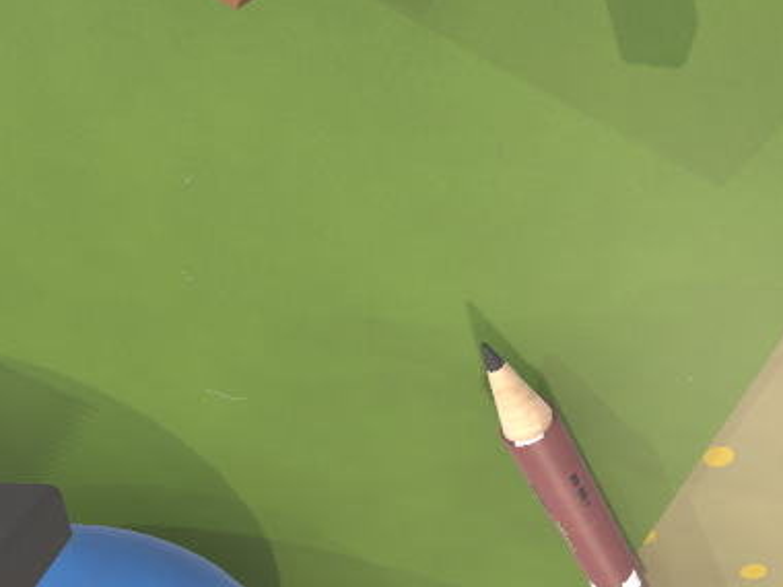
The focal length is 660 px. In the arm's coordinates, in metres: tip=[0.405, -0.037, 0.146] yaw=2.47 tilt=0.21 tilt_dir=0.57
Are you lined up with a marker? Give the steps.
Marker: pixel (571, 499)
Where the gripper would land: (483, 271)
Gap right in the image ≈ 0.024 m
Gap up in the image ≈ -0.055 m
Image right, in the arm's axes = (cos(yaw), sin(yaw)) = (cos(2.47), sin(2.47)) = (-0.783, 0.622)
Image up, in the arm's axes = (-sin(yaw), cos(yaw)) = (-0.622, -0.783)
Move = gap right × image right + gap up × image up = 0.024 × (-0.783, 0.622) + (-0.055) × (-0.622, -0.783) = (0.015, 0.058) m
Target = tip + move = (0.405, -0.037) + (0.015, 0.058) = (0.420, 0.021) m
Distance to move = √(0.015² + 0.058²) = 0.060 m
Lined up (within 0.02 m)? 0.060 ≥ 0.02, so no
